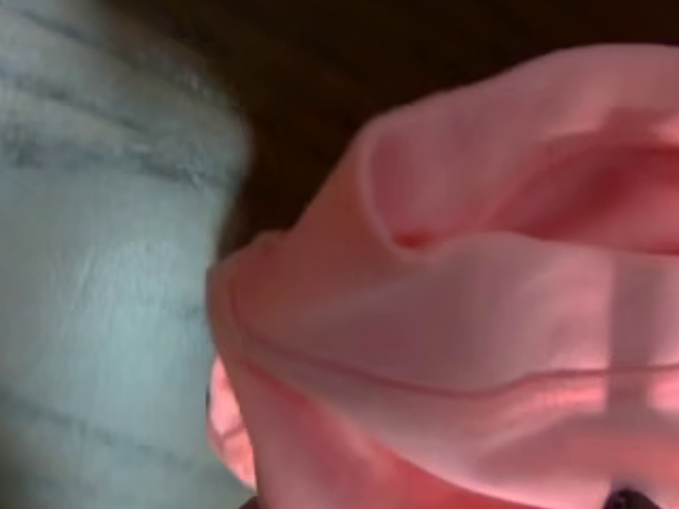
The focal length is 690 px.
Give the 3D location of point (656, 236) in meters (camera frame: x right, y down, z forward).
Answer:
(0.061, -0.004, 0.126)

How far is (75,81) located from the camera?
0.11 meters

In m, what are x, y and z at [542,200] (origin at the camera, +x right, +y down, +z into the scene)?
(0.037, -0.010, 0.122)

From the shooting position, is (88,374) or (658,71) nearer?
(658,71)

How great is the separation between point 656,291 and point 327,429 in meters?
0.07

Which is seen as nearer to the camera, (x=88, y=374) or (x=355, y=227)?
(x=355, y=227)

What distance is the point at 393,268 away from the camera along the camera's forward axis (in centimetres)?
10.9

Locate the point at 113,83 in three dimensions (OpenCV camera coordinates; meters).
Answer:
(-0.034, -0.026, 0.114)

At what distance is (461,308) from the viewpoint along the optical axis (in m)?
0.11

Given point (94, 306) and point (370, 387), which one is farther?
point (94, 306)

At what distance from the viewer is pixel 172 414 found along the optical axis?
0.15m

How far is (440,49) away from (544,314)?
1.94 inches

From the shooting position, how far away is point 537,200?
122 mm

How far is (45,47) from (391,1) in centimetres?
5.3

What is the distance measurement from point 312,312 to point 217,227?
3.3 centimetres

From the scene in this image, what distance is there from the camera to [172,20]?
0.363 feet

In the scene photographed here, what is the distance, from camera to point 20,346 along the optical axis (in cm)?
13.8

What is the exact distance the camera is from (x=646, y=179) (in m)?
0.12

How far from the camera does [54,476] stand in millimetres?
157

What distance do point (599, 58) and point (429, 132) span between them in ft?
0.11
